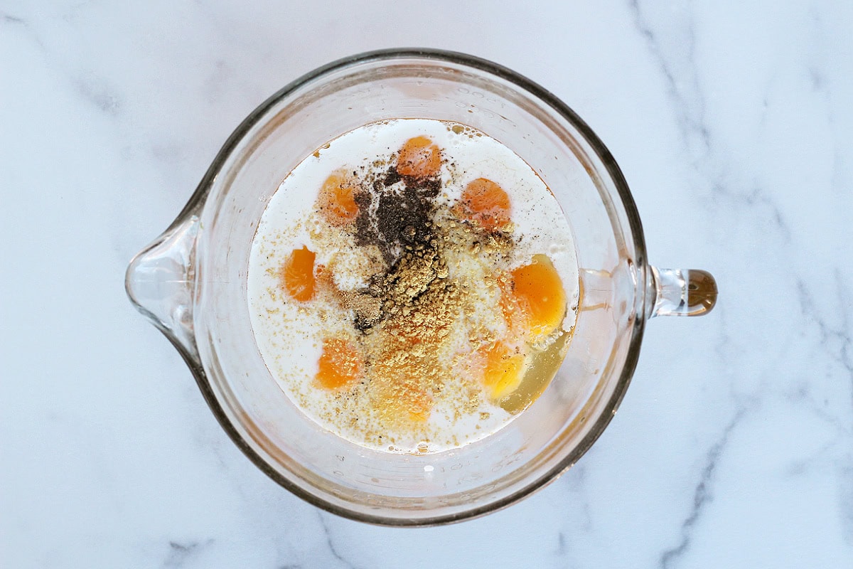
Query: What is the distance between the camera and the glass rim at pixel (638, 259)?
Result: 383 mm.
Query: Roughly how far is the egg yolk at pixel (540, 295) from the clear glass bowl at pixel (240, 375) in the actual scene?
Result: 146 mm.
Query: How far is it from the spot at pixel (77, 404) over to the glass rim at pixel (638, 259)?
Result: 286 mm.
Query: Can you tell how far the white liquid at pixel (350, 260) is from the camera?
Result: 432 mm.
